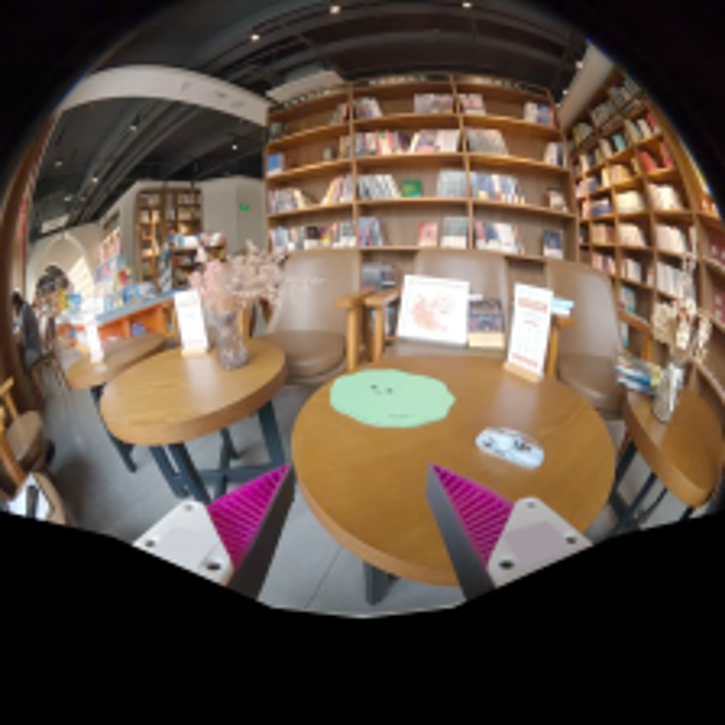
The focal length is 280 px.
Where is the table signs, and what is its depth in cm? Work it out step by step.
Position in the image: (435, 312)
Edge pixels: (399, 306), (466, 314)
Span in the image = √((466 − 399)² + (314 − 306)²) = 67 px
True span ≈ 30.0 cm
Distance = focal length × true span ÷ span in the image = 280 × 30.0 ÷ 67 = 125.4 cm
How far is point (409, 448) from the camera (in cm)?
42.3
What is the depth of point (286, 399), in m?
1.703
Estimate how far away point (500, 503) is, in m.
0.101
